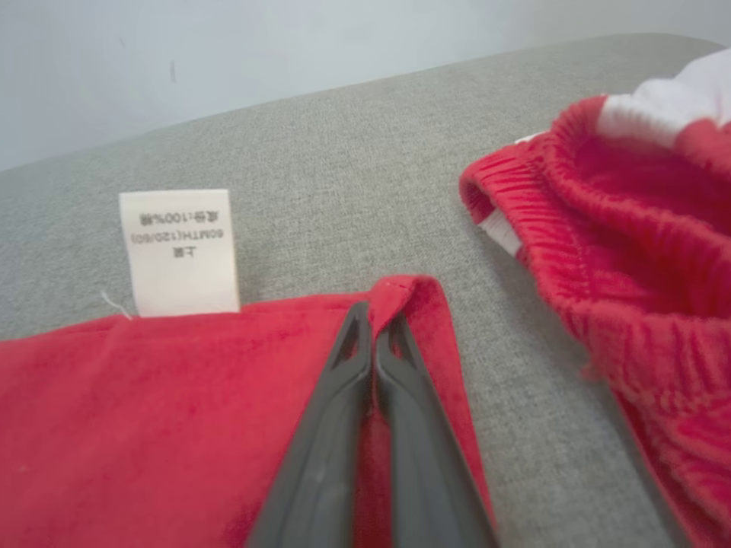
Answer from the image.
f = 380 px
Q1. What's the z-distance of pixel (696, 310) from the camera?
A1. 5.8 centimeters

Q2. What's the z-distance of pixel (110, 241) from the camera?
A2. 14.1 centimeters

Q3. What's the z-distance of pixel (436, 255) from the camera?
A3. 11.4 centimeters

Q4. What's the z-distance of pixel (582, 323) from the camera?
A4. 6.3 centimeters

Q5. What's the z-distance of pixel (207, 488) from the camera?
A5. 7.8 centimeters

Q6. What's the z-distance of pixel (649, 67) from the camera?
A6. 20.1 centimeters

